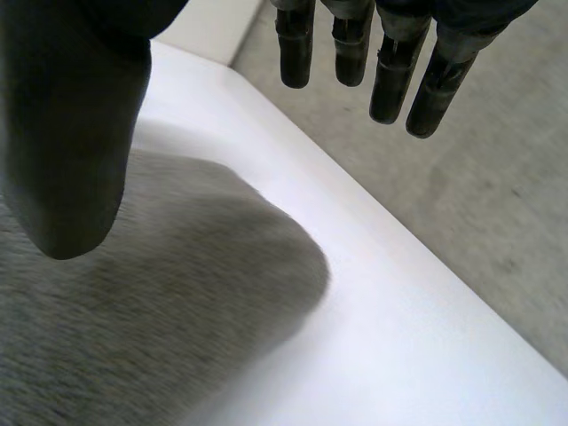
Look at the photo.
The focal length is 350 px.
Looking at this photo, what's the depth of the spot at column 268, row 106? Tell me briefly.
Somewhere near 829mm.
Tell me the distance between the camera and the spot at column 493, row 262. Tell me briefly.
Maybe 591mm.
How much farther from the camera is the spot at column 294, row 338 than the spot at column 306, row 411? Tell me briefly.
It's 43mm deeper.
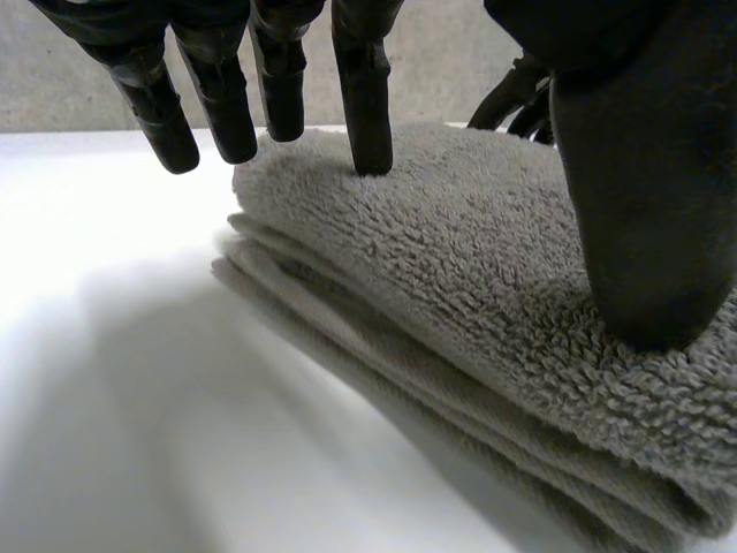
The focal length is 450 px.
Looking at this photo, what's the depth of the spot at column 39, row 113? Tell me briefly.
Somewhere near 525mm.
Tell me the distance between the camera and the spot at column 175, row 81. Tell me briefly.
Maybe 593mm.
